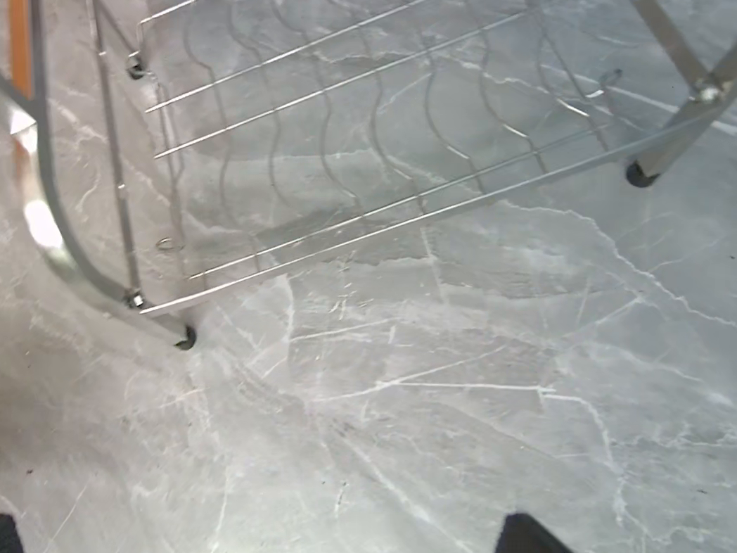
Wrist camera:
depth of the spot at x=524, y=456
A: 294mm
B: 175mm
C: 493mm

A

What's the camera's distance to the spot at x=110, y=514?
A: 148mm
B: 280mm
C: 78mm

B

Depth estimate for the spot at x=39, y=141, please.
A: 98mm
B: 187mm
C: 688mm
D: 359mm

B

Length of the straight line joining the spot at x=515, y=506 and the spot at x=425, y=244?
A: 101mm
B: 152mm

B

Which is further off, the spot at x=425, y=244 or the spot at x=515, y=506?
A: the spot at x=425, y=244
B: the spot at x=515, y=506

A

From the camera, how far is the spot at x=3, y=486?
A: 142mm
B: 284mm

B

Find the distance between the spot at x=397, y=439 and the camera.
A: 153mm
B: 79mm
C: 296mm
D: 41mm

C

